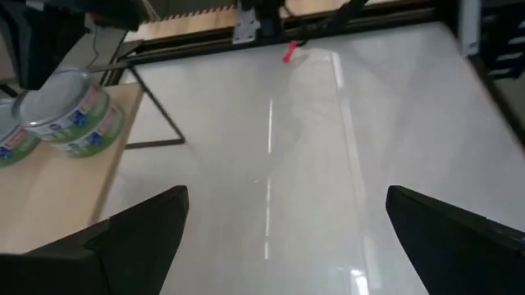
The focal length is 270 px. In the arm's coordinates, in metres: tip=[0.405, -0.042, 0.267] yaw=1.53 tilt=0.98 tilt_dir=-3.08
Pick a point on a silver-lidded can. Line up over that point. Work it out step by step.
Silver-lidded can: at (61, 111)
Spot straight below the gripper: (309, 293)
Offset right in the image: about -0.225 m
Offset up in the image: about 0.136 m
Image right, in the arm's axes = (cos(yaw), sin(yaw)) = (cos(1.53), sin(1.53)) = (0.041, 0.999)
Image up, in the arm's axes = (-sin(yaw), cos(yaw)) = (-0.999, 0.041)
Move = offset right * image right + offset up * image up = -0.225 * (0.041, 0.999) + 0.136 * (-0.999, 0.041) = (-0.145, -0.219) m
Goal = tip + move = (0.405, -0.042) + (-0.145, -0.219) = (0.260, -0.261) m
Length of the move = sqrt((-0.145)^2 + (-0.219)^2) = 0.263 m
Already lined up (within 0.02 m)? 0.263 >= 0.02, so no
